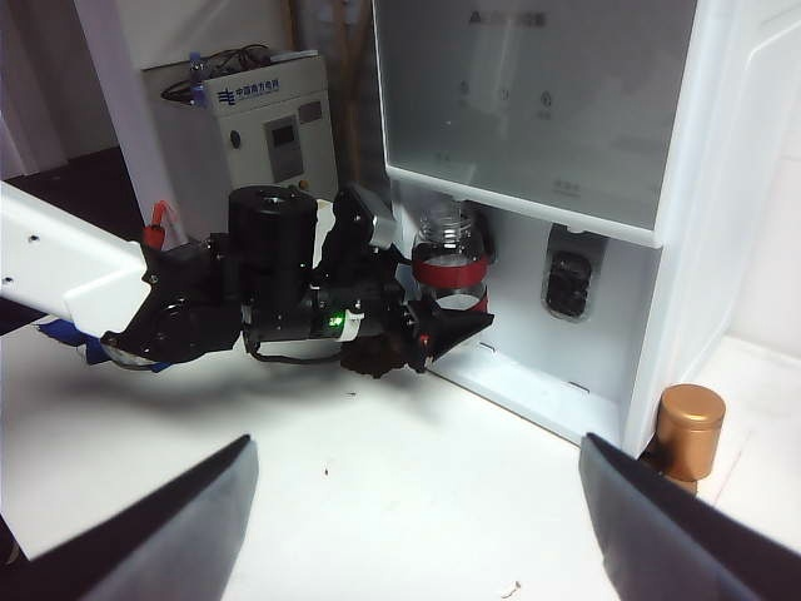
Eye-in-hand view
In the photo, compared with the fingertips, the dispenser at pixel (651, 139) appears higher.
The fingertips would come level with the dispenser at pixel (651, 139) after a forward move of 27 cm.
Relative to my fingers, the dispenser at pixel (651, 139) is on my right.
